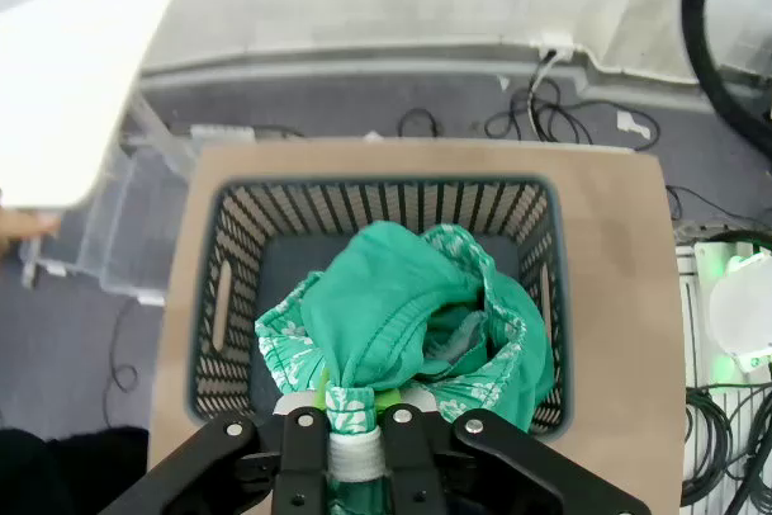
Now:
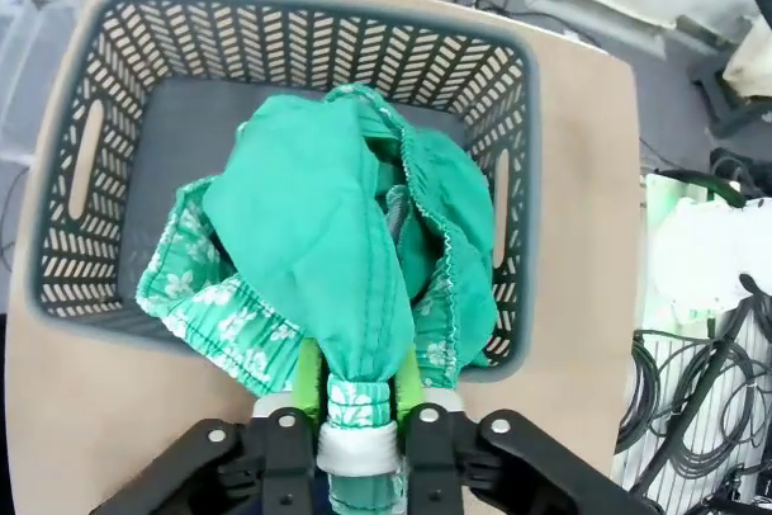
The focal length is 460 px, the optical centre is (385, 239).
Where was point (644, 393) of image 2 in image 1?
[717, 443]
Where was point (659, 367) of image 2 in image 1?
[730, 416]
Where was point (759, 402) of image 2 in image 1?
out of view
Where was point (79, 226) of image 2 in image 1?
[221, 355]
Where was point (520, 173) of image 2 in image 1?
[555, 282]
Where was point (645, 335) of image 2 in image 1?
[711, 390]
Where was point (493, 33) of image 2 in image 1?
[520, 175]
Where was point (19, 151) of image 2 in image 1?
[125, 284]
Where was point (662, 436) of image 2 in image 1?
[740, 479]
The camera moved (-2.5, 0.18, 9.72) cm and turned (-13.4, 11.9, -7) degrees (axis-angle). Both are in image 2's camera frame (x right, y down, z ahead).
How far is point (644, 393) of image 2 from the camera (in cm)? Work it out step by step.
Match in image 1: (717, 443)
Lens distortion: too large to triangulate
Depth by eye ≈ 55.1 cm
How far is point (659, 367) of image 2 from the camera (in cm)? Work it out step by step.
Match in image 1: (730, 416)
Lens distortion: too large to triangulate
Depth by eye ≈ 56.3 cm
